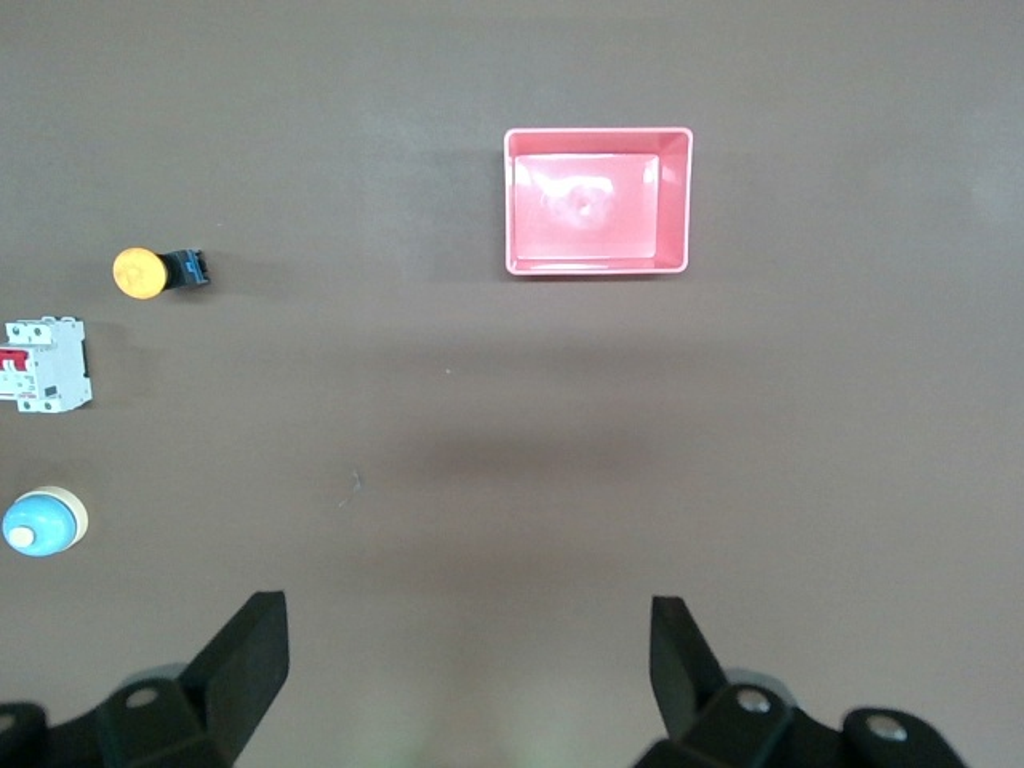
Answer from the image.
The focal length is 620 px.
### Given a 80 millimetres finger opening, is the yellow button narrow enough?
Yes

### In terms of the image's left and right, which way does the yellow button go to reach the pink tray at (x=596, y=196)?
Right

